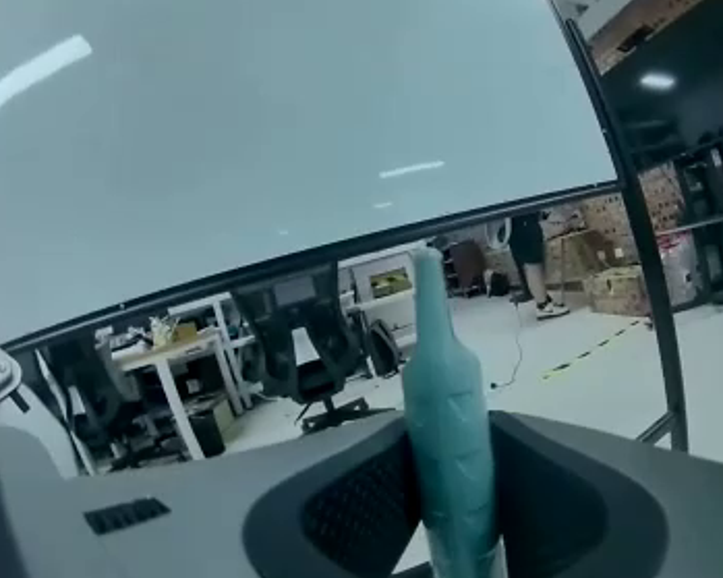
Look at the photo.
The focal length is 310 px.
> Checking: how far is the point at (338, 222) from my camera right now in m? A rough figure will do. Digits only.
0.34
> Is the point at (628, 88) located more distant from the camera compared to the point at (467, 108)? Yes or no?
Yes.
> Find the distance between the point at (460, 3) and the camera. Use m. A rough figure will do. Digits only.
0.34
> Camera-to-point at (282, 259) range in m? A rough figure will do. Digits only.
0.34
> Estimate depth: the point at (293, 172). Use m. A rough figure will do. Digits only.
0.34
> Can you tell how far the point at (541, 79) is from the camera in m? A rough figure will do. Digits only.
0.34
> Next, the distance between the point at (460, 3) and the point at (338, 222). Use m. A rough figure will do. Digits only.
0.38
